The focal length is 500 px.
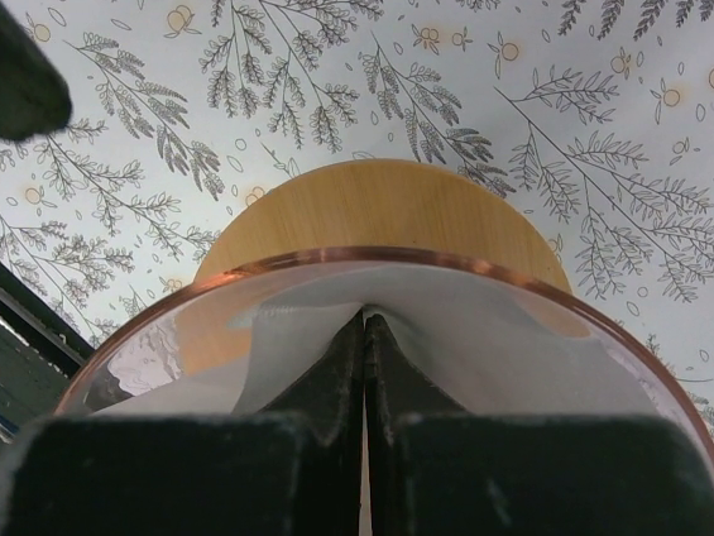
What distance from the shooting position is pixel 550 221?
275 millimetres

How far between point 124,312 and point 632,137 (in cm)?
31.2

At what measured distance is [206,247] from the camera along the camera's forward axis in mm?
293

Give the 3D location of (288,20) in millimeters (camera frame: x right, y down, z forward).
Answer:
(-35, -127, 254)

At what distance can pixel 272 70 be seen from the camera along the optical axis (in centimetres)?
26.2

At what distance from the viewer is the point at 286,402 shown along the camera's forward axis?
84 millimetres

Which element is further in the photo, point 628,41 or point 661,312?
point 661,312

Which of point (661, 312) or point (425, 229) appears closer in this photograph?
point (425, 229)

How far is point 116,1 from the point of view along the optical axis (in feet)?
0.844

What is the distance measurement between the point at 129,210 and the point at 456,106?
19.5 centimetres

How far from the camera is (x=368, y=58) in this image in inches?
10.10

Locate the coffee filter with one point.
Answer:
(499, 343)

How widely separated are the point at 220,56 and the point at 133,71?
49 mm

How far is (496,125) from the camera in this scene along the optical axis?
0.262 m

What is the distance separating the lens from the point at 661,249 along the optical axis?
0.275m

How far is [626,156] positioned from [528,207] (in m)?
0.057

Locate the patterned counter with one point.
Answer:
[600,89]

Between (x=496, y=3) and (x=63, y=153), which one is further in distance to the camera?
(x=63, y=153)

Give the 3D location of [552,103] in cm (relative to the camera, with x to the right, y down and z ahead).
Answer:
(10.3, -8.7, 25.6)
